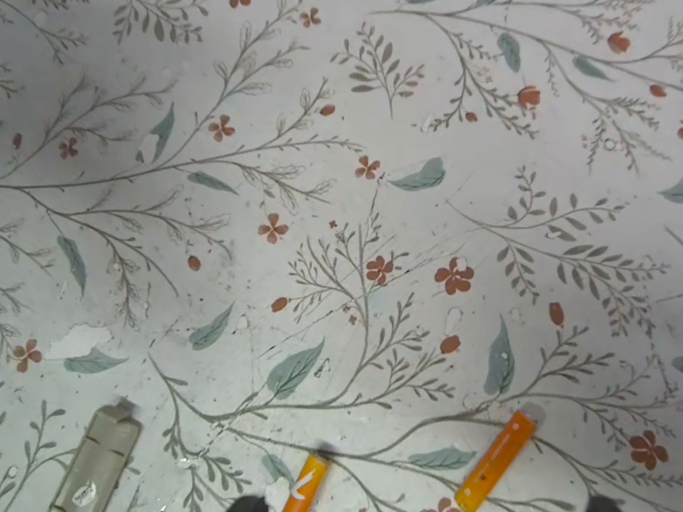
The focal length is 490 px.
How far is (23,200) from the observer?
29.5cm

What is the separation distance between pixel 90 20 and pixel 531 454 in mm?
328

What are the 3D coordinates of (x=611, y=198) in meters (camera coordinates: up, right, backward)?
(0.025, 0.126, -0.211)

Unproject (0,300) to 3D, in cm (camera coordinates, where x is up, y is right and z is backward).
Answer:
(-2.1, -16.9, -28.3)

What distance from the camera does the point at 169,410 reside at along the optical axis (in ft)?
0.802

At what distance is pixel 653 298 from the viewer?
19.7 cm

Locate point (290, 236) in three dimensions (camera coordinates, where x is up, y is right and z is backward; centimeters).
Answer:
(0.9, -2.3, -24.9)

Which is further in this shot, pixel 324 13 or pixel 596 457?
pixel 324 13

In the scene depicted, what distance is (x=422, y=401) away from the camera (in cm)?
21.4

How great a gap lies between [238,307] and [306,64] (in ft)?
0.414

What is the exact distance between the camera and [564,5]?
9.42 inches

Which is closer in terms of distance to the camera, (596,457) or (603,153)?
(596,457)

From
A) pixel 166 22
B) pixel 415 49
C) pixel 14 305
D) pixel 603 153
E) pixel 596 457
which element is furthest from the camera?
pixel 166 22

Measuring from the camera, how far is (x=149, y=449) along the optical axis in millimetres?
243

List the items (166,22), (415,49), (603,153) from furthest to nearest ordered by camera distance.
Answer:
(166,22) → (415,49) → (603,153)

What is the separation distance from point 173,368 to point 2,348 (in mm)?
91

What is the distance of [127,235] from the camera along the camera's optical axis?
0.273 m

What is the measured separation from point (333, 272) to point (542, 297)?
0.098 meters

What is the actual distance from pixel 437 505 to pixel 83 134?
0.258m

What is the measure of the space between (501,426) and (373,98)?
0.534 feet

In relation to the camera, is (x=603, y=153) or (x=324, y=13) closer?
(x=603, y=153)

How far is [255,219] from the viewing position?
10.09 inches

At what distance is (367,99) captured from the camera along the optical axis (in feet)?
0.841
